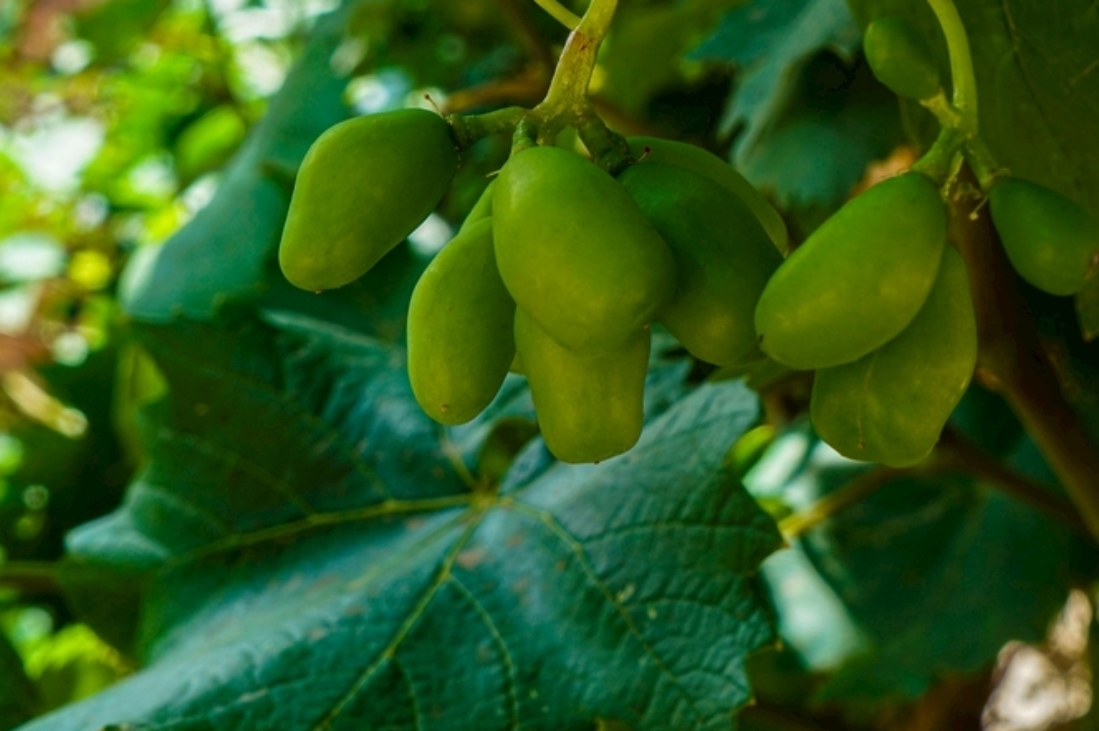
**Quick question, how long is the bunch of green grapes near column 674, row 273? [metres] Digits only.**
0.090

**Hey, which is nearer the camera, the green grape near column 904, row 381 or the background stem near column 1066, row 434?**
green grape

